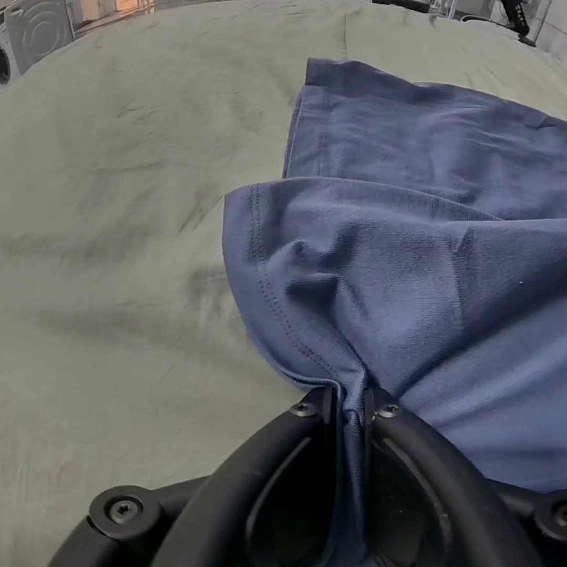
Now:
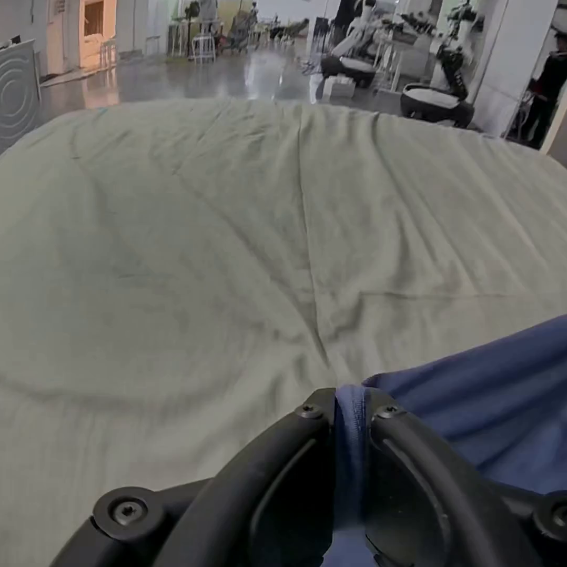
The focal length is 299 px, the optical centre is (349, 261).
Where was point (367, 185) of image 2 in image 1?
[426, 52]
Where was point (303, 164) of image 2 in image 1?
[350, 32]
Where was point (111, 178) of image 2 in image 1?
[128, 53]
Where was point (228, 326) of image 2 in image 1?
[224, 144]
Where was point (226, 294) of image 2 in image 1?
[232, 115]
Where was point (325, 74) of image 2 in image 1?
[376, 5]
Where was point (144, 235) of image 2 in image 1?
[148, 81]
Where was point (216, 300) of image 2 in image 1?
[216, 120]
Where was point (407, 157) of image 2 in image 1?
[471, 45]
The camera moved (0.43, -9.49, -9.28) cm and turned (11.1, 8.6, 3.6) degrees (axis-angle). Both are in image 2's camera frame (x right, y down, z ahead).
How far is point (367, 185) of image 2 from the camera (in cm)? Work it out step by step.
Match in image 1: (426, 52)
Lens distortion: too large to triangulate
Depth by eye ≈ 49.8 cm
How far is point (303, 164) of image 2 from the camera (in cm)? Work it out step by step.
Match in image 1: (350, 32)
Lens distortion: too large to triangulate
Depth by eye ≈ 51.5 cm
